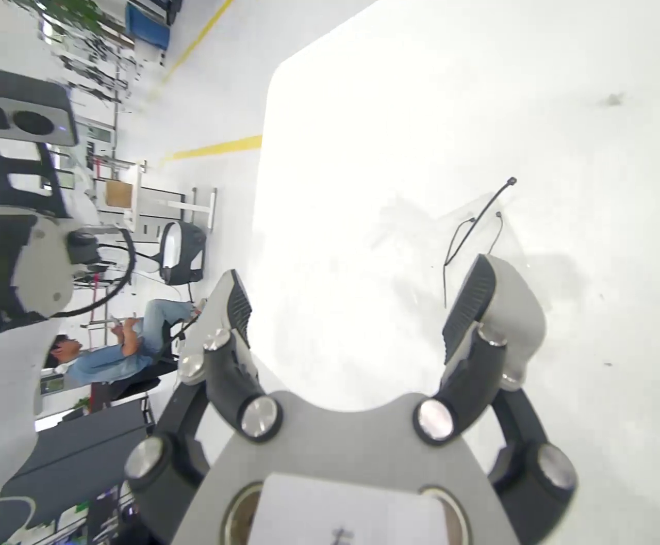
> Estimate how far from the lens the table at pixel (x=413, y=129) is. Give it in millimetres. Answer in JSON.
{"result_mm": 260}
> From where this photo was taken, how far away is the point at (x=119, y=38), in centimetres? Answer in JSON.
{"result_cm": 382.7}
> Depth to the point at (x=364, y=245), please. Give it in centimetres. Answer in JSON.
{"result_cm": 29.9}
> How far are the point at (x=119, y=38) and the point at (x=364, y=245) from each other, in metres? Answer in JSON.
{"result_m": 6.386}
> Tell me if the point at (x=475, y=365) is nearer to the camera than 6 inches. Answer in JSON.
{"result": true}
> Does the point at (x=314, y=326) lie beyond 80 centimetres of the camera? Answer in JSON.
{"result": false}
